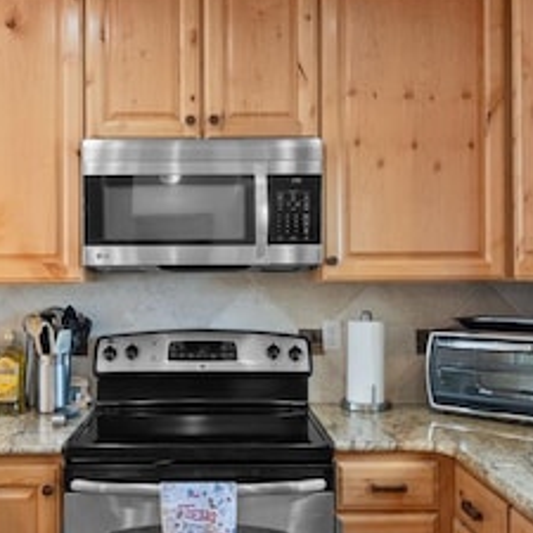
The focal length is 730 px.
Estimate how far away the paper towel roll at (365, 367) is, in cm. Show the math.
Opposite edges: (365, 311), (364, 411)
Physical size ~ 34.0 cm
Size in pixels = sqrt((365 - 364)**2 + (411 - 311)**2) = 100 px
Distance = focal length * physical size / size in pixels = 730 * 34.0 / 100 = 248.2 cm
